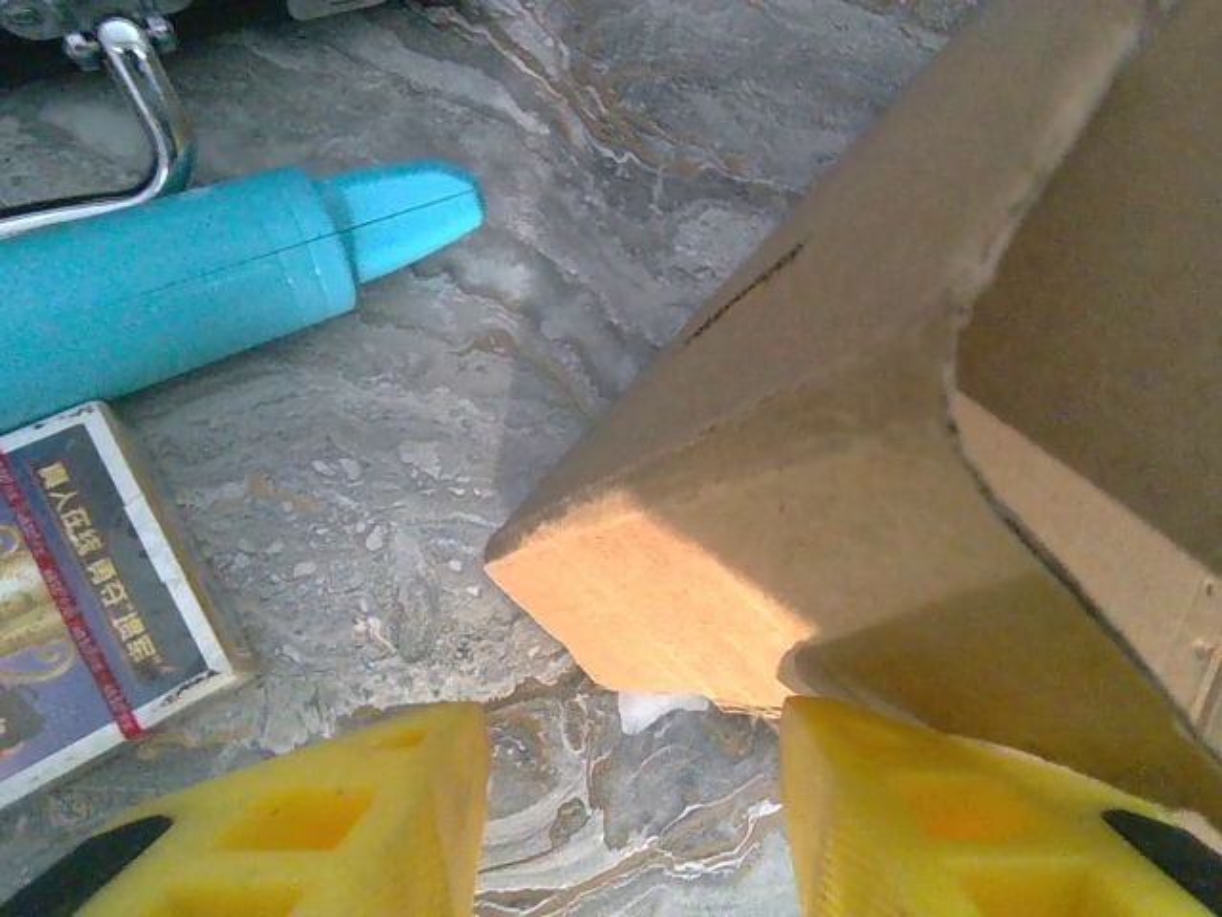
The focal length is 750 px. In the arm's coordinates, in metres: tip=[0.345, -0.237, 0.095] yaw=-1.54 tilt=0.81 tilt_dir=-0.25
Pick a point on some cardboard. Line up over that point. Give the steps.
Cardboard: at (774, 526)
Where the gripper would land: (533, 727)
Gap right in the image: about 0.005 m
Gap up in the image: about 0.021 m
Image right, in the arm's axes = (cos(yaw), sin(yaw)) = (cos(-1.54), sin(-1.54)) = (0.031, -1.000)
Image up, in the arm's axes = (-sin(yaw), cos(yaw)) = (1.000, 0.031)
Move = gap right * image right + gap up * image up = 0.005 * (0.031, -1.000) + 0.021 * (1.000, 0.031) = (0.021, -0.004) m
Goal = tip + move = (0.345, -0.237) + (0.021, -0.004) = (0.366, -0.241) m
Length of the move = sqrt(0.021^2 + (-0.004)^2) = 0.021 m
Lined up to begin with (within 0.02 m)? 0.021 >= 0.02, so no
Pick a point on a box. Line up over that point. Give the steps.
Box: at (111, 639)
Where the gripper would land: (533, 727)
Gap right in the image: about -0.079 m
Gap up in the image: about 0.015 m
Image right, in the arm's axes = (cos(yaw), sin(yaw)) = (cos(-1.54), sin(-1.54)) = (0.031, -1.000)
Image up, in the arm's axes = (-sin(yaw), cos(yaw)) = (1.000, 0.031)
Move = gap right * image right + gap up * image up = -0.079 * (0.031, -1.000) + 0.015 * (1.000, 0.031) = (0.013, 0.079) m
Goal = tip + move = (0.345, -0.237) + (0.013, 0.079) = (0.358, -0.158) m
Length of the move = sqrt(0.013^2 + 0.079^2) = 0.080 m
Lined up to begin with (within 0.02 m)? 0.080 >= 0.02, so no
